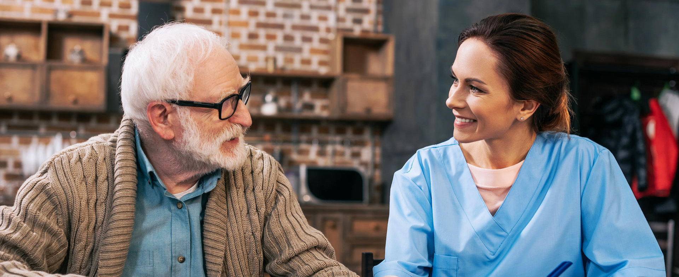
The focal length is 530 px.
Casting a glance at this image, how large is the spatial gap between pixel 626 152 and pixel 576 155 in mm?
3053

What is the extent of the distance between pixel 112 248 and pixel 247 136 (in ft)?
10.6

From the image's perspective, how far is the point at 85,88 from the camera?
3.92 meters

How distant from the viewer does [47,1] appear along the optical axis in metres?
4.19

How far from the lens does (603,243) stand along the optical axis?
126cm

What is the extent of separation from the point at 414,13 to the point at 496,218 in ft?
9.32

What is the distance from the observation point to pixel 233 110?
1343 mm

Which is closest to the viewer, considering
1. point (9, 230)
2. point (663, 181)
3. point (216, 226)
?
point (9, 230)

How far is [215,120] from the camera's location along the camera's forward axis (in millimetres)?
1337

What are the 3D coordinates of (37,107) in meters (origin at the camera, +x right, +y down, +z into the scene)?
(-2.20, -0.23, 3.84)

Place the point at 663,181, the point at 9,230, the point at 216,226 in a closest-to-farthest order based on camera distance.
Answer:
the point at 9,230 → the point at 216,226 → the point at 663,181

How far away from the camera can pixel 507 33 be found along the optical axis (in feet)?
4.42

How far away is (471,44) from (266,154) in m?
0.65

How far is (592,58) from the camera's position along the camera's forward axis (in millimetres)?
4418

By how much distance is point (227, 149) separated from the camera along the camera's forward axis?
53.7 inches

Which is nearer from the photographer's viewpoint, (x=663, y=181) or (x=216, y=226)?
(x=216, y=226)

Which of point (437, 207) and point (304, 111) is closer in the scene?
point (437, 207)

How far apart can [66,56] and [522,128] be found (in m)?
3.81

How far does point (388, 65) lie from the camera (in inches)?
172

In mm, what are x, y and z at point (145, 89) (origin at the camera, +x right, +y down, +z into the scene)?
(-486, -122, 1320)

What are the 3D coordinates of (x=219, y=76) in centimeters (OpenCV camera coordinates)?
(-30, -16, 132)

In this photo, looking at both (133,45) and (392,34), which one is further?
(392,34)

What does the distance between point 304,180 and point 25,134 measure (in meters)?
2.21
